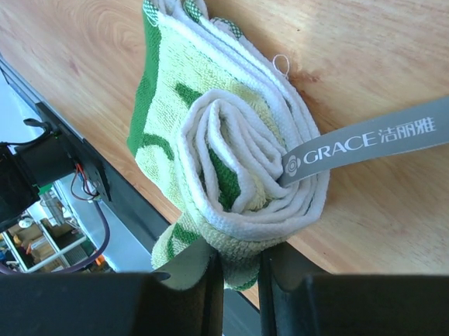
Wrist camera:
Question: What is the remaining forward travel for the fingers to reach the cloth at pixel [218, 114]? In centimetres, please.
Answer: 0.6 centimetres

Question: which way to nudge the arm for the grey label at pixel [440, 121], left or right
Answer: right

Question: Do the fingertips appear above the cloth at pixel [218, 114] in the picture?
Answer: no

